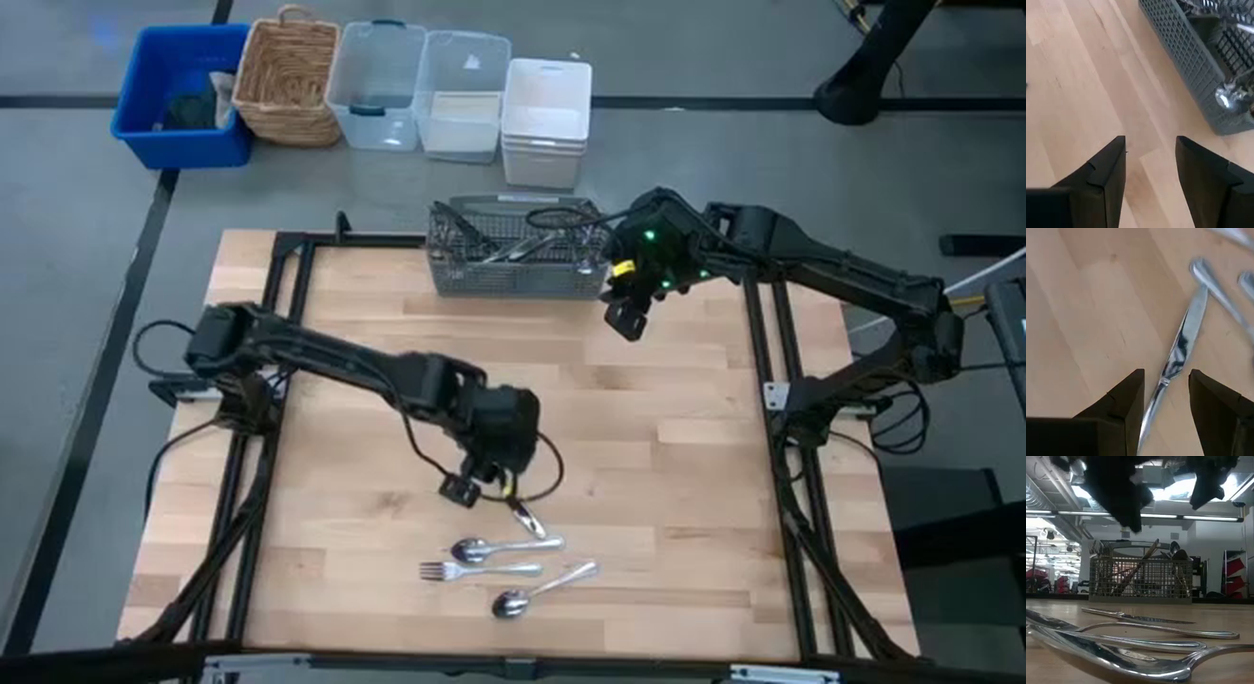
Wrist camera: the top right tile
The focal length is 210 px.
Operator: How long is a straight line from the fingertips to the basket at x=1196, y=81? Round it.
Robot: 24 cm, roughly.
